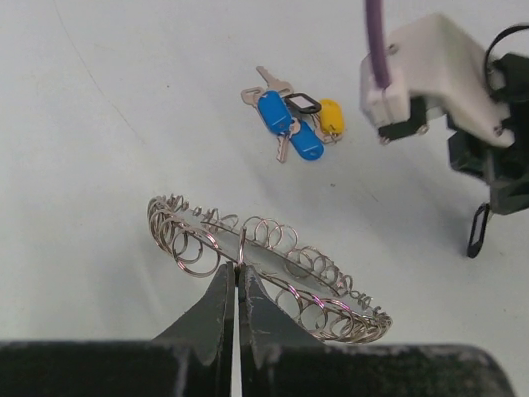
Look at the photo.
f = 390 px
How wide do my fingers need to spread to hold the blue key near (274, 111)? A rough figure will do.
1 inch.
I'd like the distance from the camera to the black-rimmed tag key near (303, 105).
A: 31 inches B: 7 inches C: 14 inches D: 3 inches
C
